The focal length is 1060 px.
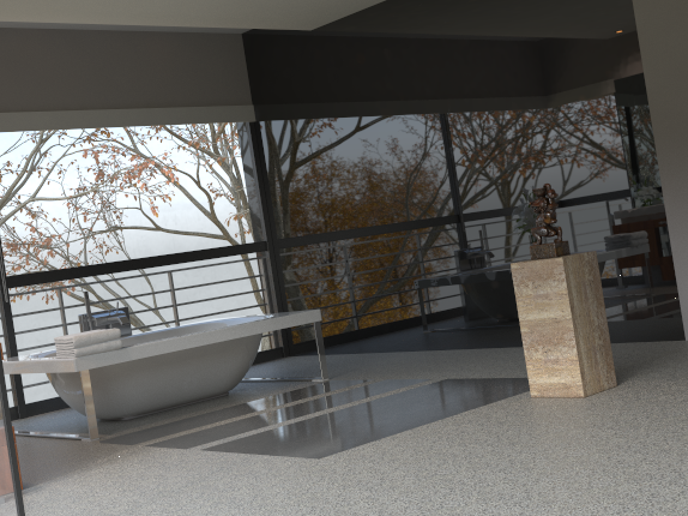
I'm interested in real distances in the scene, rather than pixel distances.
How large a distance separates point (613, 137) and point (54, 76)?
4367mm

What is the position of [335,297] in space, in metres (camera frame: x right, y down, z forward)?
(-0.08, 0.34, 9.20)

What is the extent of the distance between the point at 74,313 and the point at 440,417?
5.28 m

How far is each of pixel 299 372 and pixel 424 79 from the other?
2.46 m

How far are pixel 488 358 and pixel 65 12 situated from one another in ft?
12.3

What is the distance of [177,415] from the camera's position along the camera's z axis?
22.5 ft

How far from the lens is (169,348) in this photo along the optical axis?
670 cm

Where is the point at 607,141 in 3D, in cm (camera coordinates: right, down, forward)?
(173, -77, 704)

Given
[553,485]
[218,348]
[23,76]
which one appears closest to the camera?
[553,485]

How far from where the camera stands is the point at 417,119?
825 centimetres

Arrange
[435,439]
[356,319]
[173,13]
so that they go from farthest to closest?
[356,319] → [173,13] → [435,439]

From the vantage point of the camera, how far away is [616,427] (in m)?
4.44

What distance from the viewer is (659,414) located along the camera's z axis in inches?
180

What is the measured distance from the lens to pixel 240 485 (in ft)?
14.4

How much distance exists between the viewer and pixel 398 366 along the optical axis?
772cm

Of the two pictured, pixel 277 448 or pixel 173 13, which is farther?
pixel 173 13

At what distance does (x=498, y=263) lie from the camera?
7841 mm

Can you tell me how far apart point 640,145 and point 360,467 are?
11.3 ft

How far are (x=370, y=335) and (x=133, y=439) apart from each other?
3199mm

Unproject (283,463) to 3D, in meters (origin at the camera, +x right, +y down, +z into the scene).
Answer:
(-0.27, 0.91, 4.73)

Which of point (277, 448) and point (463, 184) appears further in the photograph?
point (463, 184)

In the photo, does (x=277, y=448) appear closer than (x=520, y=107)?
Yes

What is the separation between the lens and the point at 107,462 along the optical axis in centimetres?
546
